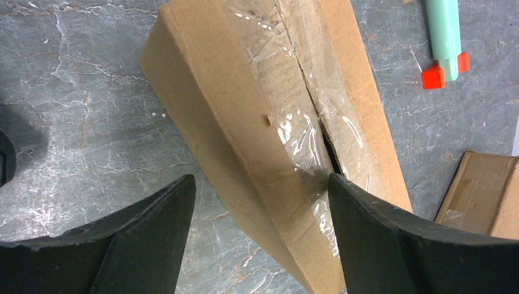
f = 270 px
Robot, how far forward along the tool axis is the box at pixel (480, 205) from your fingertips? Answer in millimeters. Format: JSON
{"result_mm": 102}

